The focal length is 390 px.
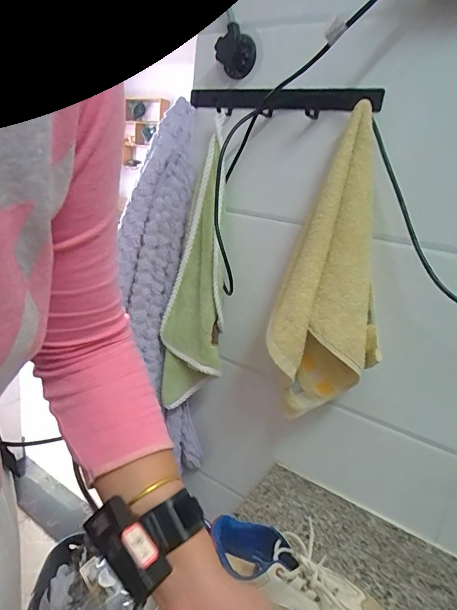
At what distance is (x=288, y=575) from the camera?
0.454m

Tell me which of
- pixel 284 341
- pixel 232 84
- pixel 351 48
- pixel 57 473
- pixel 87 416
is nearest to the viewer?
pixel 87 416

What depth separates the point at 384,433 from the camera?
67.8cm

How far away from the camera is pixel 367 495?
0.733 meters

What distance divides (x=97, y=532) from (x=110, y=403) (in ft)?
0.322

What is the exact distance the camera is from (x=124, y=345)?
36.8cm

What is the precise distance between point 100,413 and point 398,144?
0.977 meters

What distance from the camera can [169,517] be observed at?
1.055 feet

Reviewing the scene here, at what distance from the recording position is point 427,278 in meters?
0.537

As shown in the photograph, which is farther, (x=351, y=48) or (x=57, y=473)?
(x=57, y=473)

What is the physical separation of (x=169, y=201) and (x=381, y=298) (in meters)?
0.419

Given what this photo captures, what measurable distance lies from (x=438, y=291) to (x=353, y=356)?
142 millimetres

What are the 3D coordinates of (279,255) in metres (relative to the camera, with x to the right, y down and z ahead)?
(0.100, -0.098, 0.776)

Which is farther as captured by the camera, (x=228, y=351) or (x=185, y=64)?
(x=228, y=351)

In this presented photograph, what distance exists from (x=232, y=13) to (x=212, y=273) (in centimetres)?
46.2

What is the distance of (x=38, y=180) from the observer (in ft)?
0.712

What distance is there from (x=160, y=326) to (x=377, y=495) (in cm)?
51.2

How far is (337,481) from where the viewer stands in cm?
76.0

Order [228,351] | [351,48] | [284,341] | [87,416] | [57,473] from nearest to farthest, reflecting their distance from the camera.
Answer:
[87,416] → [284,341] → [351,48] → [228,351] → [57,473]

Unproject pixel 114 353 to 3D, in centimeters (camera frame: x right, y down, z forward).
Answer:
(-10.5, 4.4, 36.1)

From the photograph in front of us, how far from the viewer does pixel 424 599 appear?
0.561 meters

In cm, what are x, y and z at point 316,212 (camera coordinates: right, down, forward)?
(12.9, -13.6, 57.5)
